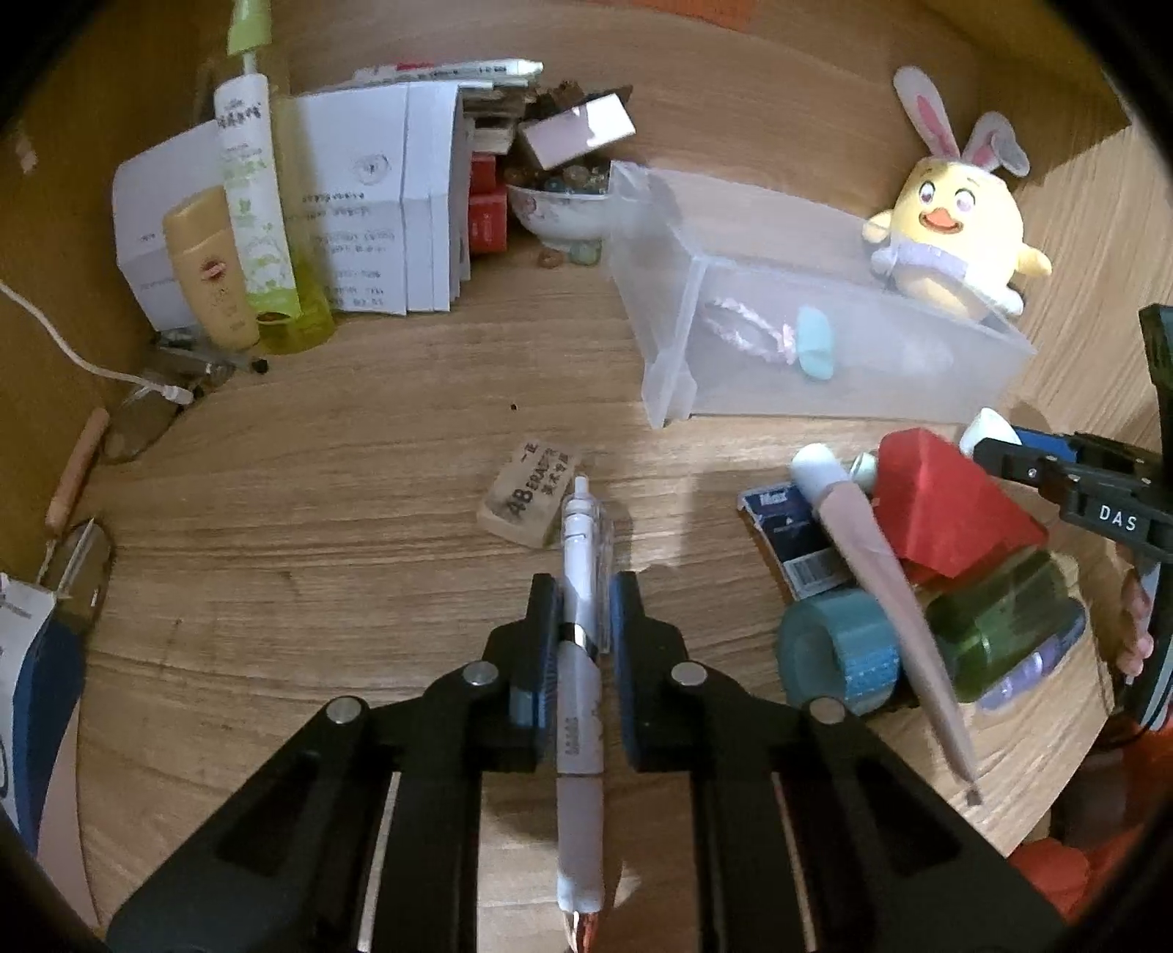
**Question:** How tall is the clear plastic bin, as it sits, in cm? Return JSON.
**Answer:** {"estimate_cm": 7.8}

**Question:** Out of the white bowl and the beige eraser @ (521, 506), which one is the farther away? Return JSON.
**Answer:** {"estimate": "white bowl"}

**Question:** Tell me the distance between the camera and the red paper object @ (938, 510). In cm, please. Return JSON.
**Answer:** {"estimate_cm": 13.1}

